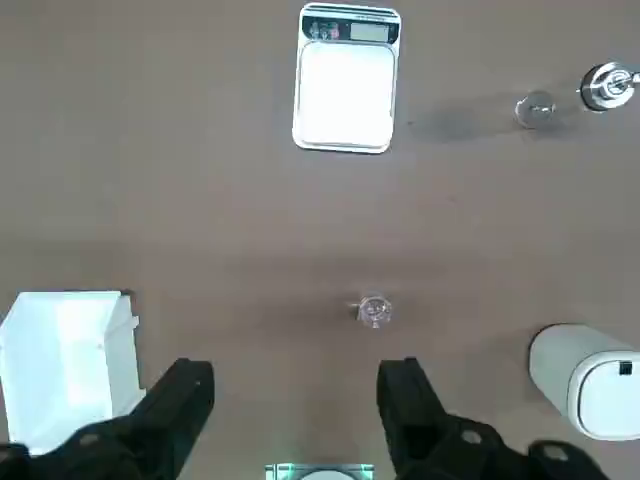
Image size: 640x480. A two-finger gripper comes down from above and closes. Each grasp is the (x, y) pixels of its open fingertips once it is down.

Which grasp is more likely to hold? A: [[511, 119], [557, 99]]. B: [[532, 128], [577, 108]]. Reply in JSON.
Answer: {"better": "A", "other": "slips"}

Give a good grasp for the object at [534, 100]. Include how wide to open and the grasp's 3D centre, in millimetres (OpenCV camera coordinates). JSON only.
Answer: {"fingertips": [[529, 86], [538, 131]], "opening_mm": 69, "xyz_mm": [323, -207, 587]}

